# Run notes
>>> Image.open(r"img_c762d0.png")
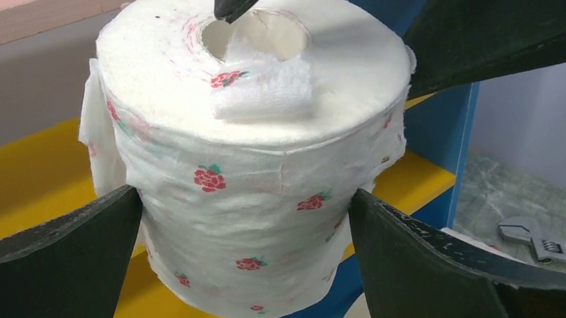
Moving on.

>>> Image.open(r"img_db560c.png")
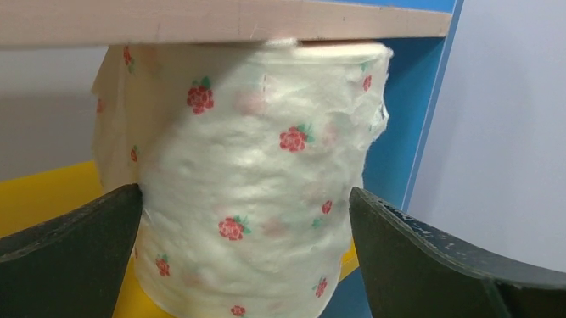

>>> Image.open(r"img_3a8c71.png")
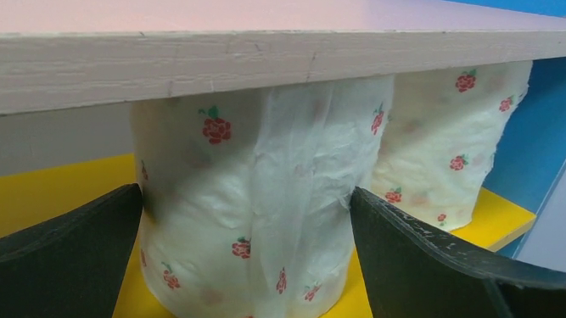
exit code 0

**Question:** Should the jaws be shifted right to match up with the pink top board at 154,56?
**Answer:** no

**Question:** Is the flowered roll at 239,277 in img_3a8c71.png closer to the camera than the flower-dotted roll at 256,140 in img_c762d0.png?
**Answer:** no

